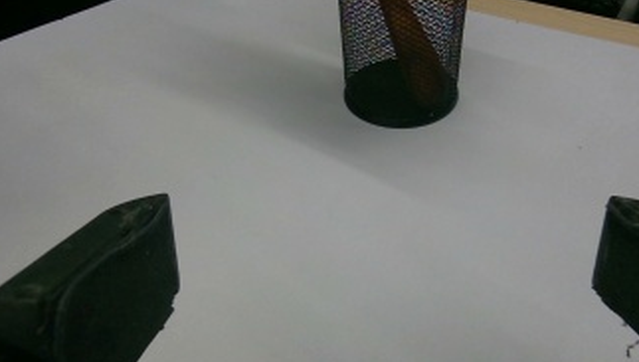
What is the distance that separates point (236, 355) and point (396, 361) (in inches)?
2.71

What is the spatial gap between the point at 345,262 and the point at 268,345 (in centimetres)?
5.4

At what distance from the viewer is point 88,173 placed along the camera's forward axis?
0.29 meters

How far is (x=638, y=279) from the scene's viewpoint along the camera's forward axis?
7.2 cm

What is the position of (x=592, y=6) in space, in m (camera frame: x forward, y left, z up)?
(1.625, -1.079, 0.689)

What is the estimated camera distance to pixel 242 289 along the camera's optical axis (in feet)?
0.69

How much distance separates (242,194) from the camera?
259mm

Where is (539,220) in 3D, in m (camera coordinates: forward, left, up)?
(0.220, -0.116, -0.021)

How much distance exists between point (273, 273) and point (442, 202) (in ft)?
0.33

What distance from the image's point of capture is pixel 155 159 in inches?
11.45

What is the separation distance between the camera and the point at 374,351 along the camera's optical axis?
0.18m

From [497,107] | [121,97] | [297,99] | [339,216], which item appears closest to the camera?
[339,216]

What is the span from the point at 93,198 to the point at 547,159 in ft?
0.91

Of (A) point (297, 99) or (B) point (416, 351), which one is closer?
(B) point (416, 351)

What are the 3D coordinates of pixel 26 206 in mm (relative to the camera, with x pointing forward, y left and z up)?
(271, 178, -16)

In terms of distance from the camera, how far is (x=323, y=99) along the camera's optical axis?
0.32 metres

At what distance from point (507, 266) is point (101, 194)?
237 mm

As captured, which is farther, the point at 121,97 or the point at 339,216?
the point at 121,97

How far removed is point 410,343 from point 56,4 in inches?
30.03

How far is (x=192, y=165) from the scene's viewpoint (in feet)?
0.93

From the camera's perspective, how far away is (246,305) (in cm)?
20.5

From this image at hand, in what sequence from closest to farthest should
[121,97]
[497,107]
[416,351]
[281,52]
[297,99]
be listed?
[416,351] → [497,107] → [297,99] → [121,97] → [281,52]

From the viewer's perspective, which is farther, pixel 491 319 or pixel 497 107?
pixel 497 107
